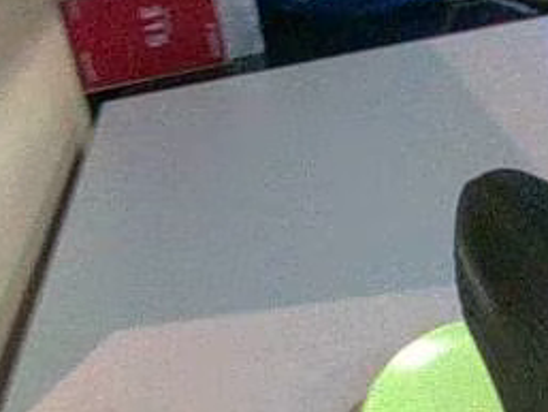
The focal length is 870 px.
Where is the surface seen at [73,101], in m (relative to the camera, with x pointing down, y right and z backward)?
(-0.099, -0.188, -0.802)

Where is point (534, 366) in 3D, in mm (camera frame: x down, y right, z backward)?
(15, 25, -91)

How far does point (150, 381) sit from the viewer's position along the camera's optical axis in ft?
1.36

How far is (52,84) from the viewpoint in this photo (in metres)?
0.74

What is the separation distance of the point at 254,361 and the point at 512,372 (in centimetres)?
32.5

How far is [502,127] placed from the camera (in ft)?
1.94

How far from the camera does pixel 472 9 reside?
2.853ft

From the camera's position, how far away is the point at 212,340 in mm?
434

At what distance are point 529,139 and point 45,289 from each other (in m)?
0.31

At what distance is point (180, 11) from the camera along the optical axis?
808 millimetres

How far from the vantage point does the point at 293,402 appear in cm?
38.5

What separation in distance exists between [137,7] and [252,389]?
19.71 inches

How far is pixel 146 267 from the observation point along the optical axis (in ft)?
1.67

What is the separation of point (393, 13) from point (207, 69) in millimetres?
194

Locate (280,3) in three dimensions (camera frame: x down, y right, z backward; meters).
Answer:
(-0.199, 0.006, -0.851)

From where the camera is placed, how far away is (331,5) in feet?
2.84
